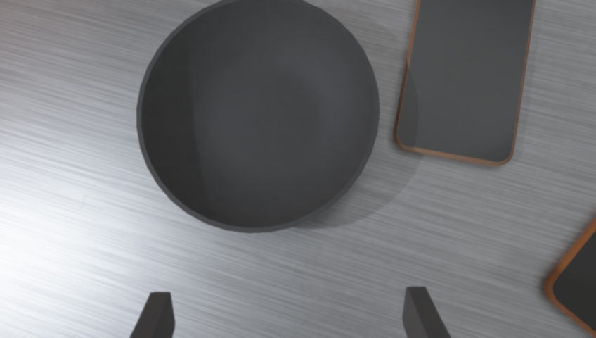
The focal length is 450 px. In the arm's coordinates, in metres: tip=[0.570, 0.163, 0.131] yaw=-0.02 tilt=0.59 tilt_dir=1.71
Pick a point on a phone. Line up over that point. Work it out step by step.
Phone: pixel (464, 79)
Going straight down, the gripper lands at: (311, 270)
Gap right in the image ~ 0.097 m
Gap up in the image ~ 0.113 m
Image right, in the arm's axes = (cos(yaw), sin(yaw)) = (cos(-0.02), sin(-0.02)) = (1.000, -0.020)
Image up, in the arm's axes = (-sin(yaw), cos(yaw)) = (0.020, 1.000)
Move = gap right * image right + gap up * image up = 0.097 * (1.000, -0.020) + 0.113 * (0.020, 1.000) = (0.099, 0.111) m
Goal = tip + move = (0.570, 0.163) + (0.099, 0.111) = (0.669, 0.274) m
Distance to move = sqrt(0.099**2 + 0.111**2) = 0.149 m
Lined up already (within 0.02 m)? 0.149 >= 0.02, so no
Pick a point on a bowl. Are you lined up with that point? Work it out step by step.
Bowl: pixel (258, 114)
Going straight down, the gripper lands at: (311, 270)
Gap right in the image ~ -0.031 m
Gap up in the image ~ 0.098 m
Image right, in the arm's axes = (cos(yaw), sin(yaw)) = (cos(-0.02), sin(-0.02)) = (1.000, -0.020)
Image up, in the arm's axes = (-sin(yaw), cos(yaw)) = (0.020, 1.000)
Move = gap right * image right + gap up * image up = -0.031 * (1.000, -0.020) + 0.098 * (0.020, 1.000) = (-0.029, 0.099) m
Goal = tip + move = (0.570, 0.163) + (-0.029, 0.099) = (0.541, 0.262) m
Distance to move = sqrt((-0.029)**2 + 0.099**2) = 0.103 m
Lined up (within 0.02 m)? 0.103 >= 0.02, so no
